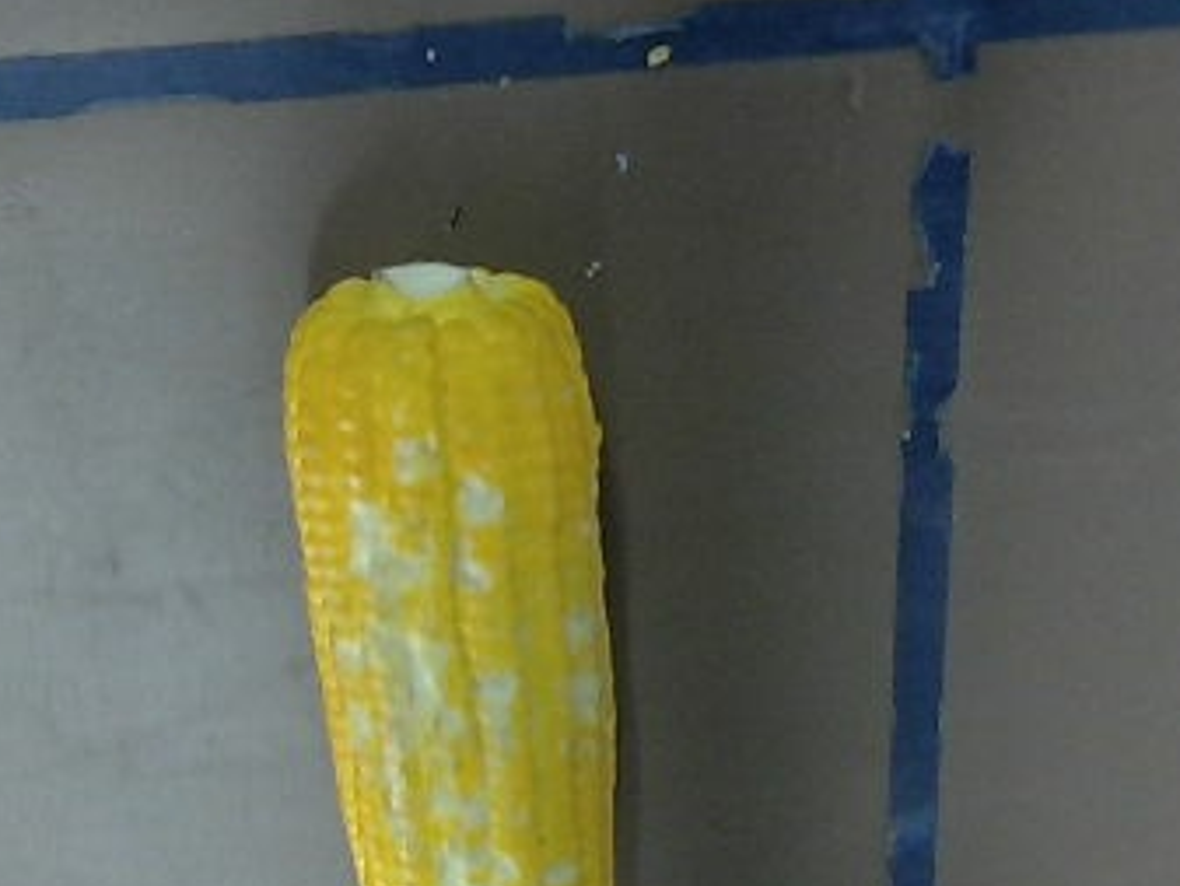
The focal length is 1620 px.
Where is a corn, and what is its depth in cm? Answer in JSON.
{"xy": [442, 439], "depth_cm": 26.6}
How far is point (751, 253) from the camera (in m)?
0.31
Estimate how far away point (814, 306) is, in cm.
31.4
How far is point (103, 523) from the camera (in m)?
0.33
